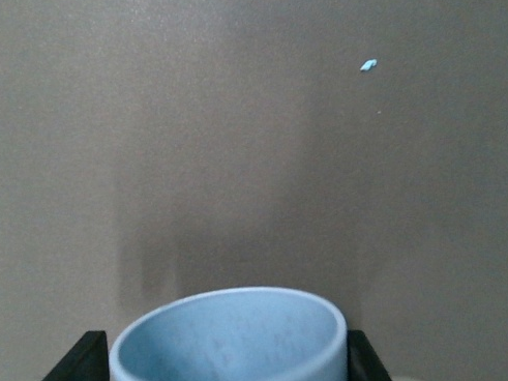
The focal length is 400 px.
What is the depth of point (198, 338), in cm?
16.2
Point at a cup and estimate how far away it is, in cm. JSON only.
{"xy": [235, 368], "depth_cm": 16.2}
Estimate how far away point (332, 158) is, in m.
0.174
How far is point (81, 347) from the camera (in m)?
0.136
